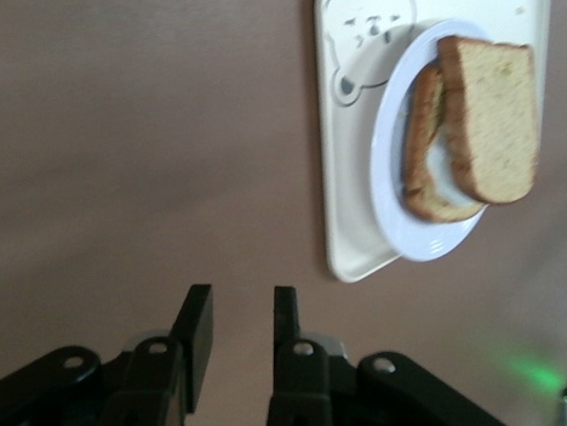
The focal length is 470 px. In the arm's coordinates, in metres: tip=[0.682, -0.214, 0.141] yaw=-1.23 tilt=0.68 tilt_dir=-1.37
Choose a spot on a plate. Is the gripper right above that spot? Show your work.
Plate: at (421, 240)
Going straight down, the gripper lands at: (101, 226)
Gap right in the image ≈ 0.282 m
Gap up in the image ≈ -0.072 m
Image right, in the arm's axes = (cos(yaw), sin(yaw)) = (cos(-1.23), sin(-1.23)) = (0.334, -0.942)
Image up, in the arm's axes = (-sin(yaw), cos(yaw)) = (0.942, 0.334)
Move = gap right * image right + gap up * image up = 0.282 * (0.334, -0.942) + (-0.072) * (0.942, 0.334) = (0.026, -0.290) m
Target = tip + move = (0.682, -0.214) + (0.026, -0.290) = (0.708, -0.504) m
Length of the move = sqrt(0.026^2 + (-0.290)^2) = 0.291 m
Lined up (within 0.02 m)? 0.291 >= 0.02, so no
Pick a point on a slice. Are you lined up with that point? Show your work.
Slice: at (491, 119)
Going straight down, the gripper lands at: (101, 226)
Gap right in the image ≈ 0.311 m
Gap up in the image ≈ 0.042 m
Image right, in the arm's axes = (cos(yaw), sin(yaw)) = (cos(-1.23), sin(-1.23)) = (0.334, -0.942)
Image up, in the arm's axes = (-sin(yaw), cos(yaw)) = (0.942, 0.334)
Move = gap right * image right + gap up * image up = 0.311 * (0.334, -0.942) + 0.042 * (0.942, 0.334) = (0.143, -0.279) m
Target = tip + move = (0.682, -0.214) + (0.143, -0.279) = (0.825, -0.493) m
Length of the move = sqrt(0.143^2 + (-0.279)^2) = 0.314 m
Lined up (within 0.02 m)? 0.314 >= 0.02, so no
